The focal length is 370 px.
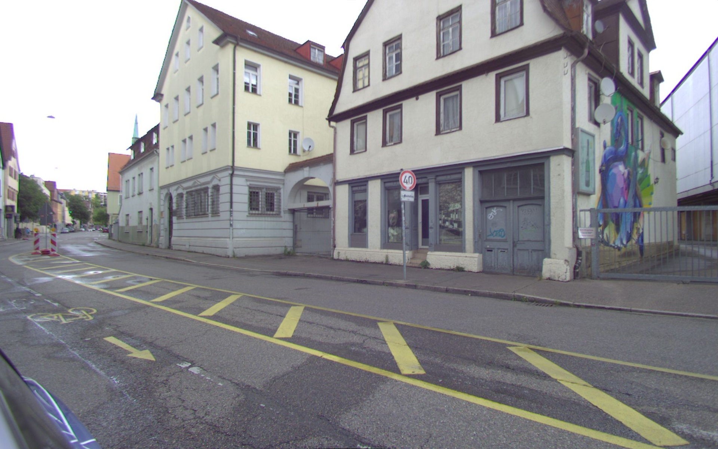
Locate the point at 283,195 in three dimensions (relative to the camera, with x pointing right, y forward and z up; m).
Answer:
(-3.97, 21.08, 1.51)

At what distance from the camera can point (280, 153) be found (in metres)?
20.8

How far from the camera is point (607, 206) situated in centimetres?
1274

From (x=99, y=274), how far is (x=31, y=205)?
230 ft

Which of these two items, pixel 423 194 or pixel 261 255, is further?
pixel 261 255

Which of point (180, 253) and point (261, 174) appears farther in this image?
point (180, 253)

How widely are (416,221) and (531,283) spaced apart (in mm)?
5550

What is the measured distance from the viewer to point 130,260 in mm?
19201

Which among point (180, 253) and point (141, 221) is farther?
point (141, 221)

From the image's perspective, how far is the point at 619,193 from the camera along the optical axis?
13705 millimetres

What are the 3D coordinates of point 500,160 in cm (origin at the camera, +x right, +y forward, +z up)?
(465, 1176, 192)

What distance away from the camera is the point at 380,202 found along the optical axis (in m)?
15.6

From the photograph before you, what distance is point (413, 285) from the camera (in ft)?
33.7

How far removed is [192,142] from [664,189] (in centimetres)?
2555

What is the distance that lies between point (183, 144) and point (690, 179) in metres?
45.2

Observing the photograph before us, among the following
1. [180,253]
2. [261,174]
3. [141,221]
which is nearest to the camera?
[261,174]

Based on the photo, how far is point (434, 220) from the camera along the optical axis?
13671 millimetres

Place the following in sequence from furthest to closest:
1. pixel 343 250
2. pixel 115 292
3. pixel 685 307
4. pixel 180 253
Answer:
pixel 180 253 > pixel 343 250 > pixel 115 292 > pixel 685 307

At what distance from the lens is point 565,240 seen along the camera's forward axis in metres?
10.5

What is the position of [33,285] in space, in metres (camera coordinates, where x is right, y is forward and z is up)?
(-8.61, 10.03, -1.63)

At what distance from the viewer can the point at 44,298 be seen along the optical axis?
26.6 feet

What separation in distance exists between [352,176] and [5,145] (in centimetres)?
5231

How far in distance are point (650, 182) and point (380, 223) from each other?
12.3 m
